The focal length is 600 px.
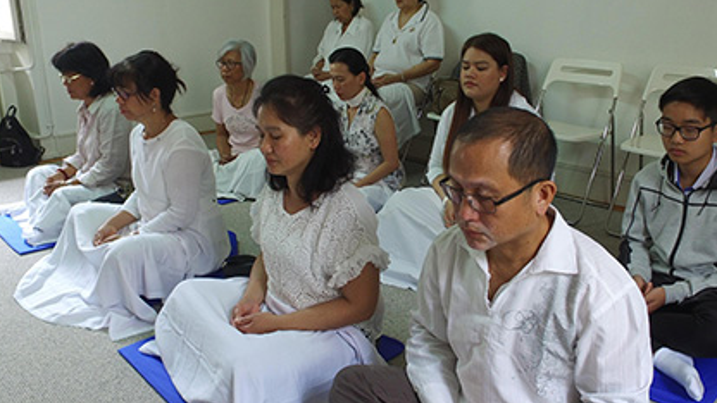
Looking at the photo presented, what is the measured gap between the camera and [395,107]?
372cm

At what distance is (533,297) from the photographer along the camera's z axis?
1154 millimetres

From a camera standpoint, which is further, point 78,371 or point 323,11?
point 323,11

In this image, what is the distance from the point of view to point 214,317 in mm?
1761

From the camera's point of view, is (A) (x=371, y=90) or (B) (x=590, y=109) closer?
(A) (x=371, y=90)

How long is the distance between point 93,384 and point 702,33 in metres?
3.16

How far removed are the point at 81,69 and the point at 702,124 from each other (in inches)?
104

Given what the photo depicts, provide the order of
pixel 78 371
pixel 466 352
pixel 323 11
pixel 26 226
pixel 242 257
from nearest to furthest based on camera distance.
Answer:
pixel 466 352 < pixel 78 371 < pixel 242 257 < pixel 26 226 < pixel 323 11

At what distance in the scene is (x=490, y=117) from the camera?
1097mm

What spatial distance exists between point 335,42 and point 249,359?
3.36 m

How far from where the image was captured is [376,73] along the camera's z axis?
420 centimetres

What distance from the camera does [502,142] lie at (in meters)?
1.06

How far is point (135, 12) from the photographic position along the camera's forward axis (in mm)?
4753

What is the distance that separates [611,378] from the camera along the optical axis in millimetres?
1072

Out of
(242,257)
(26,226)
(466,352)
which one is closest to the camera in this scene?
(466,352)

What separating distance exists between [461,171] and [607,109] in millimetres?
2744

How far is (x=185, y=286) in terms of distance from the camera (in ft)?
6.23

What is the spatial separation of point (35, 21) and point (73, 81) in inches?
69.7

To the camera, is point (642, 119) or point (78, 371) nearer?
point (78, 371)

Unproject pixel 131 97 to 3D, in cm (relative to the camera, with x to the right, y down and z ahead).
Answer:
(-79, -37, 219)

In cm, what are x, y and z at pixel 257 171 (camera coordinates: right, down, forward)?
(-60, -18, 366)

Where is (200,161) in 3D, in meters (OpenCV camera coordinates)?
(-0.57, -0.15, 2.25)

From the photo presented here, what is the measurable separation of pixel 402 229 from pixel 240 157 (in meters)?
1.51
